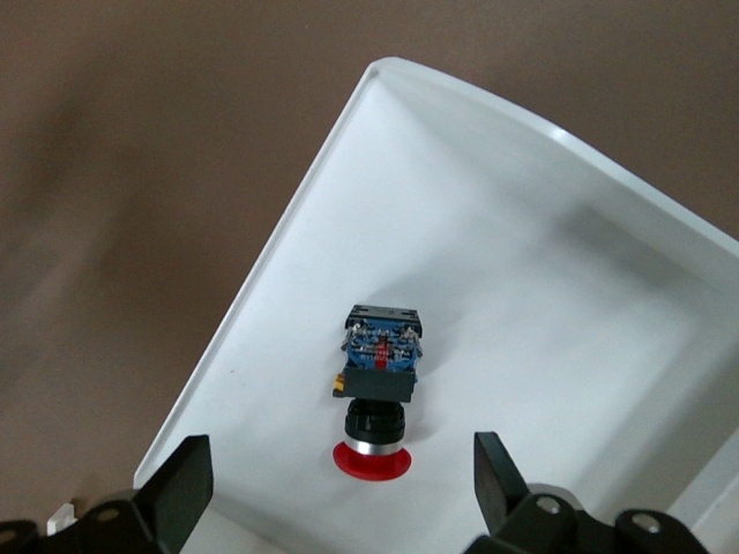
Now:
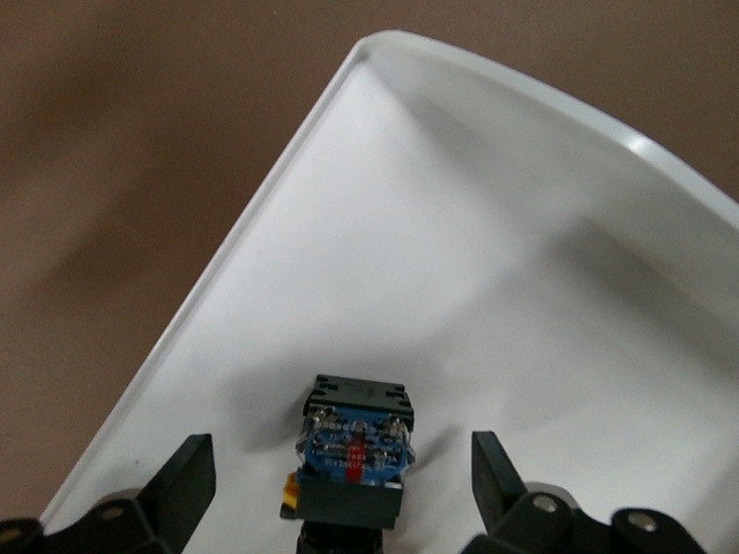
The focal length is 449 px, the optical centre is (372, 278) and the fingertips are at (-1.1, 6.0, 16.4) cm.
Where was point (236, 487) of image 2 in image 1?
[302, 378]
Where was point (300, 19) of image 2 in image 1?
[328, 29]
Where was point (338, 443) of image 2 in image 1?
[369, 344]
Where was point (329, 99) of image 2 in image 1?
[353, 108]
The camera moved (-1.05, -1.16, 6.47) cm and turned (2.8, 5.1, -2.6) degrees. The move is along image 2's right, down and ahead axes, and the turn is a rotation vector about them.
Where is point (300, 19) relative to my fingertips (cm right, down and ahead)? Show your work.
Match in image 1: (328, 29)
Lens distortion: small
Corrected for the turn = (328, 29) rotated by (-2.8, -5.1, 2.6) degrees = (300, 52)
Parallax in y = 52 - 19 = 33 px
Pixels from centre = 52 - 278 = -226 px
Depth = (focal length * move down - pixels from centre * move ahead) / parallax = (449 * (-1.16) - (-226) * 6.47) / 33 = (-520.84 - (-1462.22)) / 33 = 941.38 / 33 = 28.5 cm
Right of the camera: about -4.6 cm
Down from the camera: about -16.7 cm
From the fingertips = (right, down, depth) - fingertips = (-4.6, -16.7, 28.5) - (-1.1, 6.0, 16.4) = (-3.5, -22.7, 12.1) cm
If I closed now, would that point be between the fingertips? no
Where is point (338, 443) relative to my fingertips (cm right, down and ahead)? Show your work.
Match in image 1: (369, 344)
Lens distortion: small
Corrected for the turn = (369, 344) rotated by (-2.8, -5.1, 2.6) degrees = (325, 366)
Parallax in y = 366 - 443 = -77 px
Pixels from centre = 366 - 278 = 88 px
Depth = (focal length * move down - pixels from centre * move ahead) / parallax = (449 * (-1.16) - 88 * 6.47) / (-77) = (-520.84 - 569.36) / (-77) = -1090.2 / (-77) = 14.2 cm
Right of the camera = (x - centre x) * depth / focal length = (338 - 372) * 14.2 / 449 = -1.1 cm
Down from the camera = (y - centre y) * depth / focal length = (443 - 278) * 14.2 / 449 = 5.2 cm
From the fingertips = (right, down, depth) - fingertips = (-1.1, 5.2, 14.2) - (-1.1, 6.0, 16.4) = (0.0, -0.8, -2.2) cm
If I closed now, would that point be between the fingertips? yes
